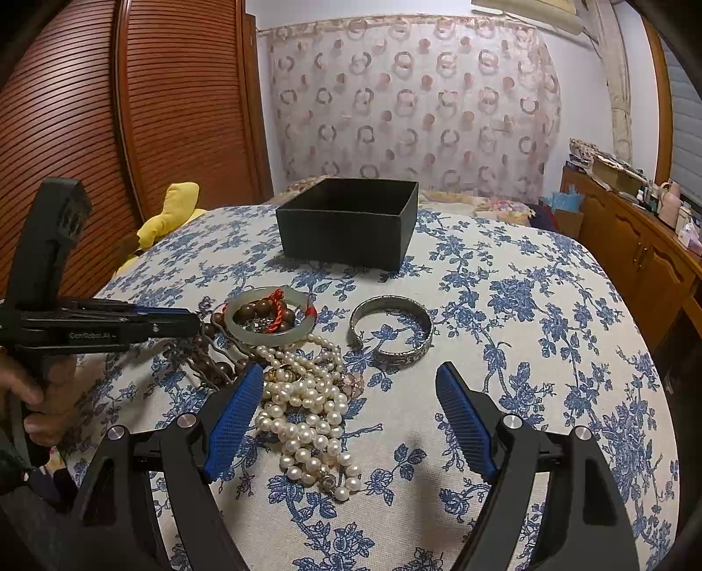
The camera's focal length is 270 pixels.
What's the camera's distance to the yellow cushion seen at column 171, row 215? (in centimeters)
Roughly 58.3 cm
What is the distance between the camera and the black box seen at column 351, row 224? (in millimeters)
Roughly 237 mm
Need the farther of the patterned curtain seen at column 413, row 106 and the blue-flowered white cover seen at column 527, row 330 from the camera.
The patterned curtain
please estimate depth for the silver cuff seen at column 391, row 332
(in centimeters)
Roughly 19.4 cm
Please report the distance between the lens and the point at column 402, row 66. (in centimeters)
Roughly 141.9 cm
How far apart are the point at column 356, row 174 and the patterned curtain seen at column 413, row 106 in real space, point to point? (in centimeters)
Roughly 73.9 cm
